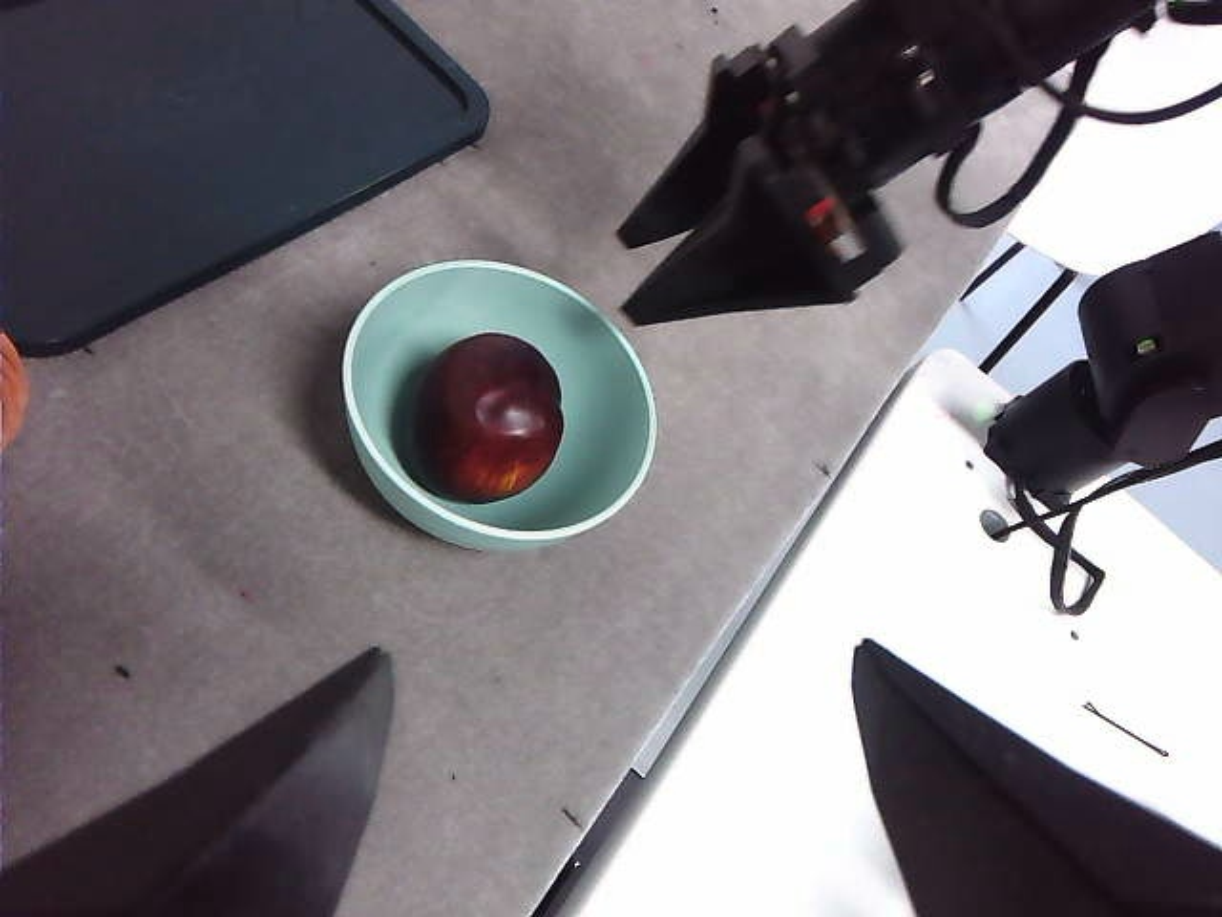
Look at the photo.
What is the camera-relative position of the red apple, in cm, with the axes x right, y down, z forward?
(-5.0, -1.4, 31.6)

